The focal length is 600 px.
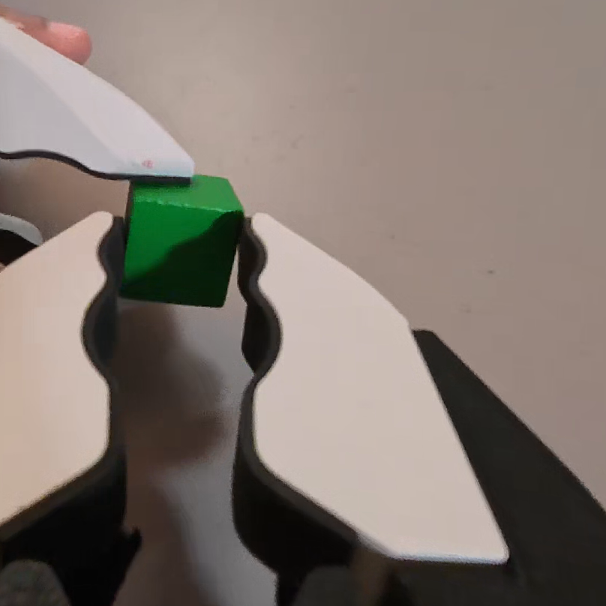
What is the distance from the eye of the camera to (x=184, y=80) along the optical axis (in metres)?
0.231

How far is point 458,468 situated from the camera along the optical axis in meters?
0.081

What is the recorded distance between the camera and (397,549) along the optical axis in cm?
7.0

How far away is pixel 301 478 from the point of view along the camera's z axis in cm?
7.5

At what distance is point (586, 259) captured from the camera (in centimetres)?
19.8
